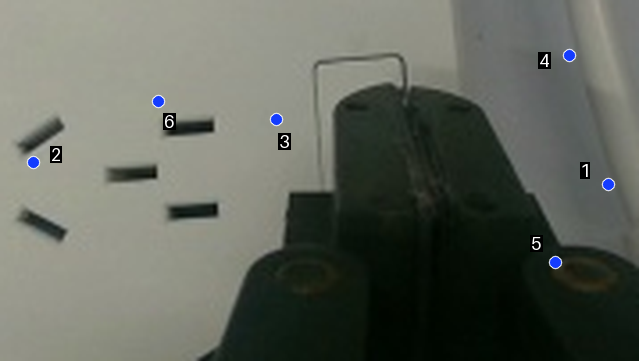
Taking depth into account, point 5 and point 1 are 2.7 inches apart.
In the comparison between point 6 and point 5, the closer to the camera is point 5.
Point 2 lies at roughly 4.7 inches from the camera.
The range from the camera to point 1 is 5.3 inches.
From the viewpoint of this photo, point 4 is 5.4 inches away.
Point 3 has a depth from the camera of 4.6 inches.
